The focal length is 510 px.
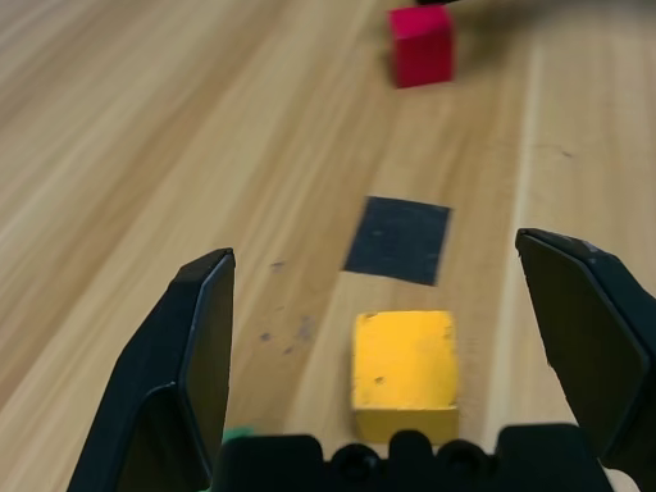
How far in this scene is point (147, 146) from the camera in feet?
1.156

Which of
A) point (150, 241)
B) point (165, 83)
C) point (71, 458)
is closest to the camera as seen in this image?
point (71, 458)

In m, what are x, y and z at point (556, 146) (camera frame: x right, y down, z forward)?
(0.138, -0.060, 0.306)

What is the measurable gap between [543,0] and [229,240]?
32.6cm

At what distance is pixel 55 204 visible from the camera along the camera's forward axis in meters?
0.324

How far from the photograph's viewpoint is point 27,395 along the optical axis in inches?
9.53

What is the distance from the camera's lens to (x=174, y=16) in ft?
1.533

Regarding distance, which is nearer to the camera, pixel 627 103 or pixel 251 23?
pixel 627 103

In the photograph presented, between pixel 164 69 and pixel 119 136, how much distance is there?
0.083 metres

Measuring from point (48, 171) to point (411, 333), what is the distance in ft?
0.926

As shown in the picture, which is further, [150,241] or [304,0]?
[304,0]

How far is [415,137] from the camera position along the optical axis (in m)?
0.329

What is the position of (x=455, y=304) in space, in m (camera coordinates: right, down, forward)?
(0.062, 0.028, 0.249)

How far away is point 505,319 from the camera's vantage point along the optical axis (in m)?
0.240

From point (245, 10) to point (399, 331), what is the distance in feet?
1.223

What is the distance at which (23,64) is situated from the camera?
434 millimetres

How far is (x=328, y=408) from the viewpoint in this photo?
223mm

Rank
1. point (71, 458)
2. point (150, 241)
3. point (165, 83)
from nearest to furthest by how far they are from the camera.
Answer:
point (71, 458)
point (150, 241)
point (165, 83)

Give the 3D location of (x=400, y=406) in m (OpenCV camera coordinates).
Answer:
(0.027, 0.059, 0.188)

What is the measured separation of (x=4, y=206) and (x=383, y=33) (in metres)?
0.310

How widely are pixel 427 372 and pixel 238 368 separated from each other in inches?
3.66

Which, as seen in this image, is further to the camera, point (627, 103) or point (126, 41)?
point (126, 41)

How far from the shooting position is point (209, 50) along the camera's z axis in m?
0.423
